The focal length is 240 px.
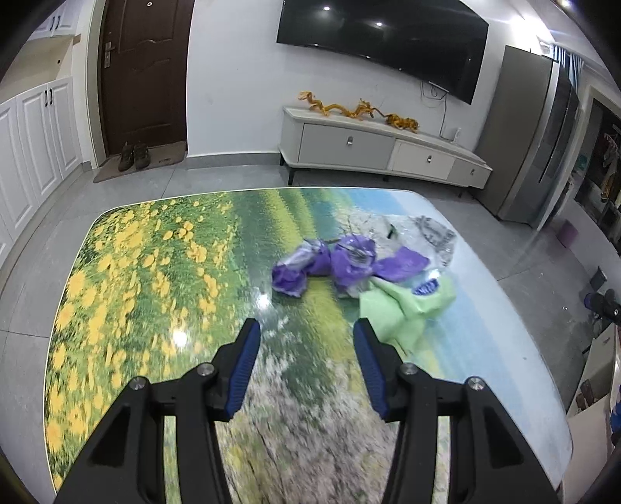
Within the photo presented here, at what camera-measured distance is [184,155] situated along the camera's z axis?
1488 mm

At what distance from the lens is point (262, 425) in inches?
5.43

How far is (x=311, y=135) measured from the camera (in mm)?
1122

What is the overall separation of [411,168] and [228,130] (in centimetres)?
122.5

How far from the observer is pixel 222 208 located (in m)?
0.302

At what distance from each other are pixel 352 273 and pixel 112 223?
32.7 cm

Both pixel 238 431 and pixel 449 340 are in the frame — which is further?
pixel 449 340

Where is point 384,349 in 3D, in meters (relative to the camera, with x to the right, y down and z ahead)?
(0.032, 0.036, 0.090)

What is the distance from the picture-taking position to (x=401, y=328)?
19.1 cm

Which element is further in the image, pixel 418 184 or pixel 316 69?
pixel 418 184

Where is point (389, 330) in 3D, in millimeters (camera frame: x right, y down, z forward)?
(69, 58, 187)

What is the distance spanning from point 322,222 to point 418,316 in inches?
6.89

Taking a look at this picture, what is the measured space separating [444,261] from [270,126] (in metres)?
1.414

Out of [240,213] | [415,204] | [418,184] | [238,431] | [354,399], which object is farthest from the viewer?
[418,184]

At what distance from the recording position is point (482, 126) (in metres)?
1.537

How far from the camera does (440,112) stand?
4.619 ft

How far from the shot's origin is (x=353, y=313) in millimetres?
218
